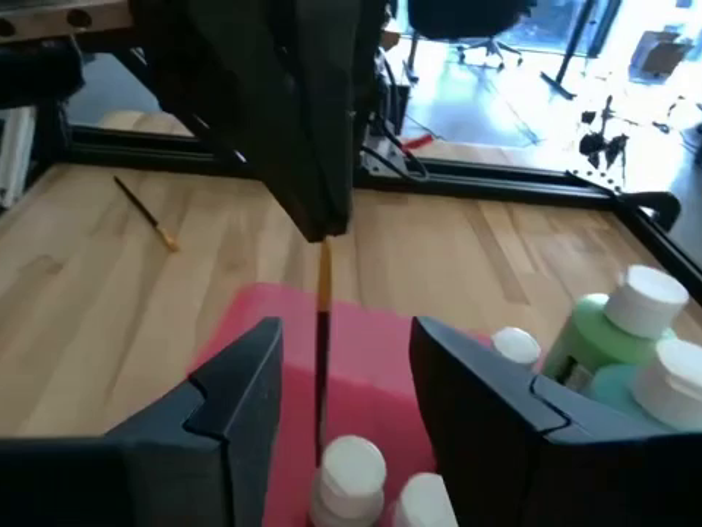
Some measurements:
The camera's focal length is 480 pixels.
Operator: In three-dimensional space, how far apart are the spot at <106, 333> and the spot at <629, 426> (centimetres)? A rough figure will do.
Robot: The spot at <106, 333> and the spot at <629, 426> are 38 centimetres apart.
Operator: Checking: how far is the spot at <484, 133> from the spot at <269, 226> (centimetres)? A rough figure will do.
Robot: The segment joining the spot at <484, 133> and the spot at <269, 226> has a length of 293 centimetres.
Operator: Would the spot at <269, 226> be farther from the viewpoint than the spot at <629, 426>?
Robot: Yes
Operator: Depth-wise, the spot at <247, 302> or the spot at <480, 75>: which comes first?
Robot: Of the two, the spot at <247, 302> and the spot at <480, 75>, the one nearest the camera is the spot at <247, 302>.
